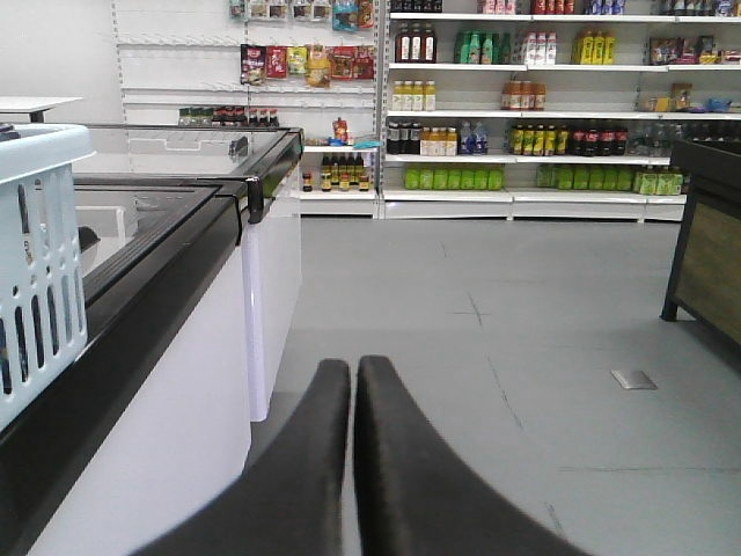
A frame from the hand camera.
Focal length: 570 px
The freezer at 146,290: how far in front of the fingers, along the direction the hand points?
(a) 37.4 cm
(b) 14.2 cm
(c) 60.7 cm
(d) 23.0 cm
a
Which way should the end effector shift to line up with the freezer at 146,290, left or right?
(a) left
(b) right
a
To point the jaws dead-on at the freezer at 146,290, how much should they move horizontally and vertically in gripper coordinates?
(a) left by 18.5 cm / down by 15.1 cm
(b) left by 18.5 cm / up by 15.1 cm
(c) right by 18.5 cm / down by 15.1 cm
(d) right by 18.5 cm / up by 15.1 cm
a
